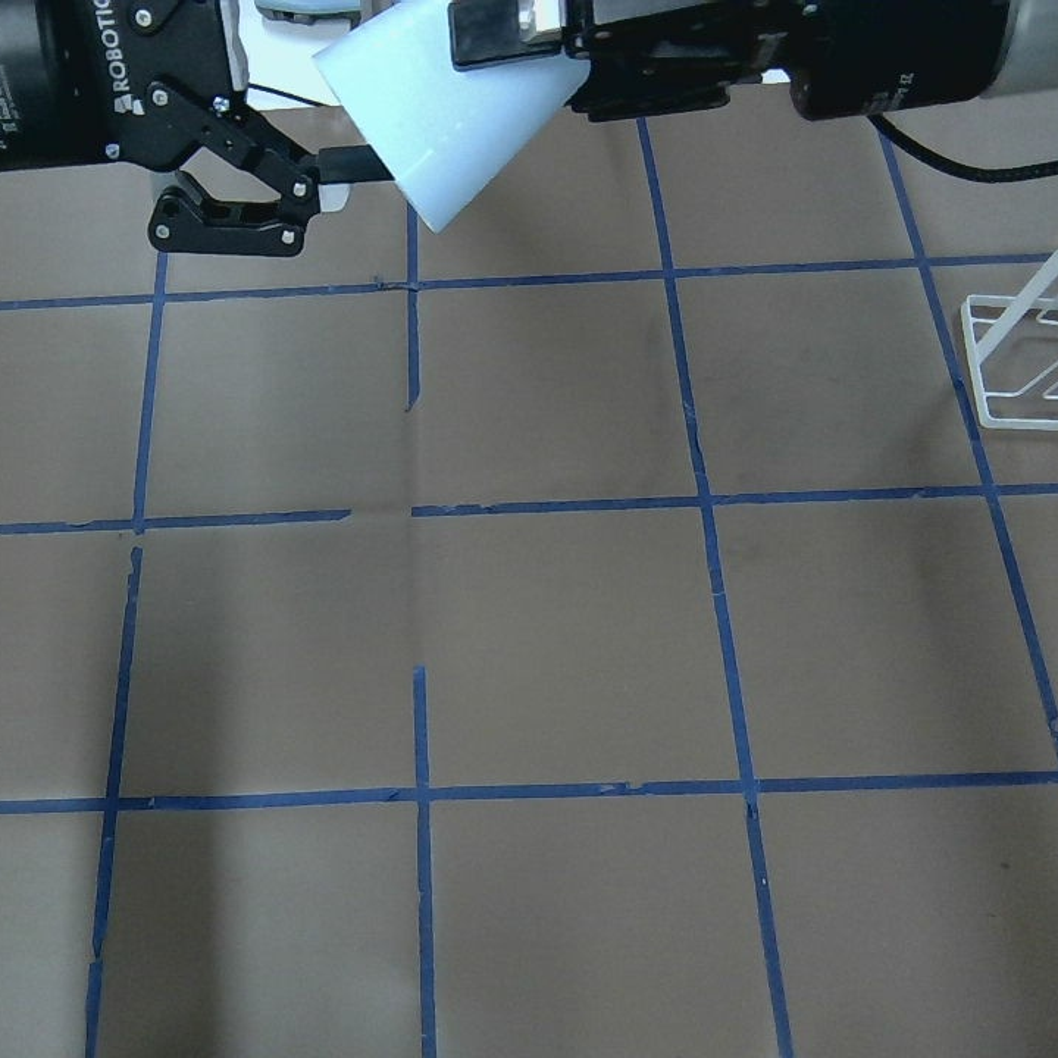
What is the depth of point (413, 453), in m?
0.905
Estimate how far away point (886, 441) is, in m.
0.883
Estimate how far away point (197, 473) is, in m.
0.911
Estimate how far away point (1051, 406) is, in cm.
89.2
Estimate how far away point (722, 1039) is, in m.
0.704
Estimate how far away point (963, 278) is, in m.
0.950
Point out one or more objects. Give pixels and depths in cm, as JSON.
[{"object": "aluminium frame post", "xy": [366, 9], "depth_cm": 38.1}]
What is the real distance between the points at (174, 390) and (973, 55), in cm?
71.7
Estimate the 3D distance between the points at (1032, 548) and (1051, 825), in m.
0.222
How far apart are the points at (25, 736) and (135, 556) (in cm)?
17.1
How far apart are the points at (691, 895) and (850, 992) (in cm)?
12.1
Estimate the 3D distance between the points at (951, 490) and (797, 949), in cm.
40.3
